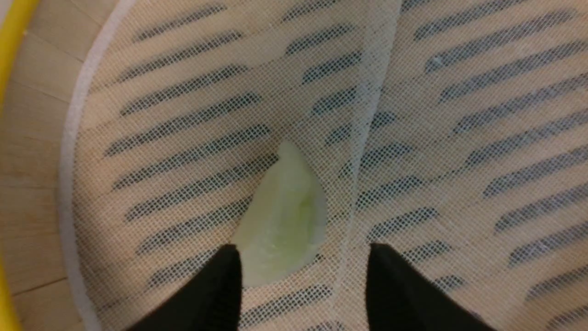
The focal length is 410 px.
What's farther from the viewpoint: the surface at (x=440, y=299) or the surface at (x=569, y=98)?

surface at (x=569, y=98)

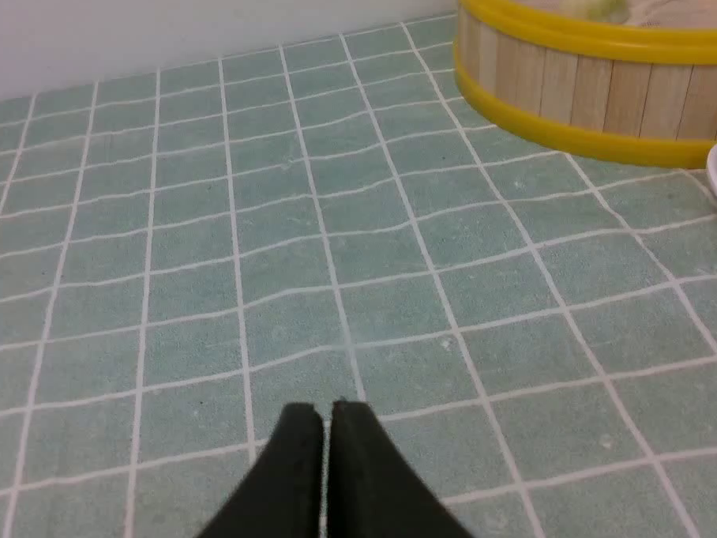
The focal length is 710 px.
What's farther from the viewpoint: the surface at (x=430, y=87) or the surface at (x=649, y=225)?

surface at (x=430, y=87)

